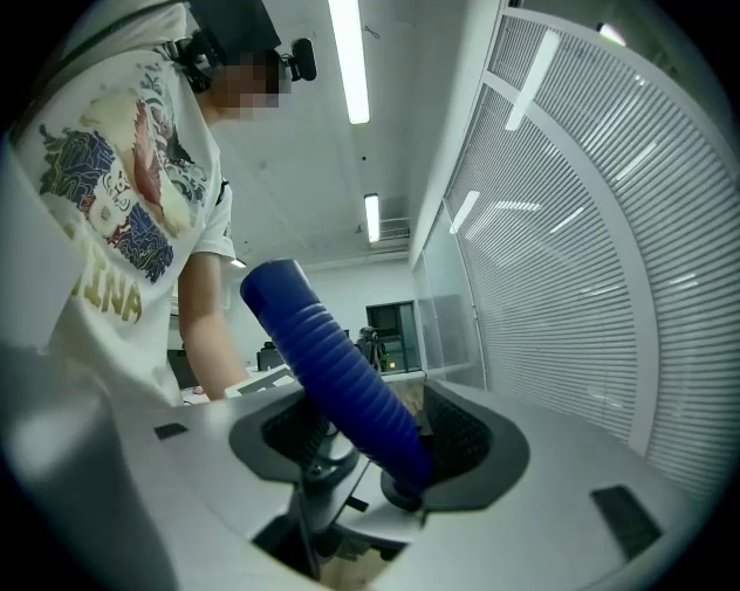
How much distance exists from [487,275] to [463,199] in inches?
28.65

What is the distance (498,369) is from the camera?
114.1 cm

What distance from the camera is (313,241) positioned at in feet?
13.78

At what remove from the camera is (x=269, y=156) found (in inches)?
77.96

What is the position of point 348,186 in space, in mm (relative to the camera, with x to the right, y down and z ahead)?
(-399, -1964, 2866)

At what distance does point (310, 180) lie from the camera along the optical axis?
2.60 meters

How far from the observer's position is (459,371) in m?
1.91

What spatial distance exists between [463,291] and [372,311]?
2.90 meters

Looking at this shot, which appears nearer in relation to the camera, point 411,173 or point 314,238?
point 411,173

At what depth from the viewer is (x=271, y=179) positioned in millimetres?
2367

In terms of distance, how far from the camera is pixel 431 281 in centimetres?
271.7

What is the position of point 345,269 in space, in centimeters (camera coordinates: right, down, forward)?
(-60.7, -65.1, 439.8)

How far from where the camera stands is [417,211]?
2.79 meters

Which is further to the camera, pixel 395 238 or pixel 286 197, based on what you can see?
pixel 395 238

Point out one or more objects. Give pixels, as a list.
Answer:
- ribbed handle [337, 373]

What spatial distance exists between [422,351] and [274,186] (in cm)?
453.0

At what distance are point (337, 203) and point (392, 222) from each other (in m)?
1.29

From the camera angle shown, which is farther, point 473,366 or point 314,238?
point 314,238
